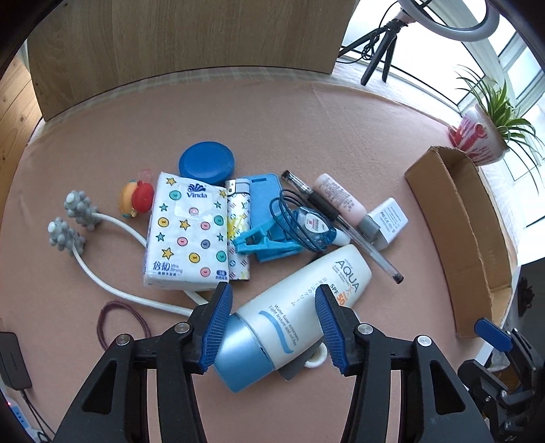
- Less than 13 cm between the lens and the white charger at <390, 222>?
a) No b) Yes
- a)
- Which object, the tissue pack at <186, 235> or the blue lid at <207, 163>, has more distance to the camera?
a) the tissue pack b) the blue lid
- b)
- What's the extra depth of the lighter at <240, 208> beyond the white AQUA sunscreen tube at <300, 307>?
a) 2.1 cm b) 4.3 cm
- b)
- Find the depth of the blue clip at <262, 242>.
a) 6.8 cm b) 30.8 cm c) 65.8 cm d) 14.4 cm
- d)
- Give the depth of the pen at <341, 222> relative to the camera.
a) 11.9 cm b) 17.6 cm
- b)
